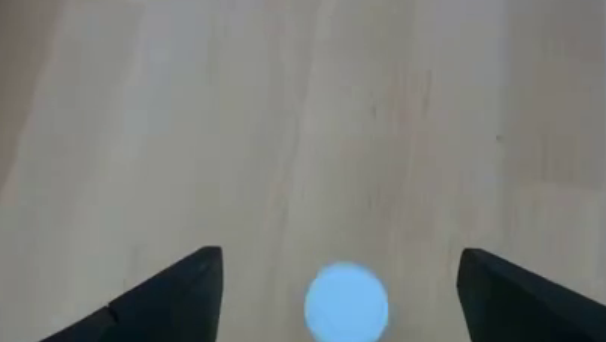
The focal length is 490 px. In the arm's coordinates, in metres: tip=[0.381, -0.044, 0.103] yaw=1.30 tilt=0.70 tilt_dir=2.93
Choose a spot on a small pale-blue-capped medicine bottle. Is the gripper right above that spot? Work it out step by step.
Small pale-blue-capped medicine bottle: at (346, 305)
Going straight down, the gripper lands at: (337, 304)
Gap right in the picture ≈ 0.003 m
Gap up in the picture ≈ 0.000 m
Picture right, in the arm's axes = (cos(yaw), sin(yaw)) = (cos(1.30), sin(1.30)) = (0.267, 0.964)
Picture up, in the arm's axes = (-sin(yaw), cos(yaw)) = (-0.964, 0.267)
Move = gap right × picture right + gap up × picture up = 0.003 × (0.267, 0.964) + 0.000 × (-0.964, 0.267) = (0.001, 0.003) m
Target = tip + move = (0.381, -0.044) + (0.001, 0.003) = (0.382, -0.041) m
Distance to move = √(0.001² + 0.003²) = 0.003 m
Lined up (within 0.02 m)? 0.003 < 0.02, so yes
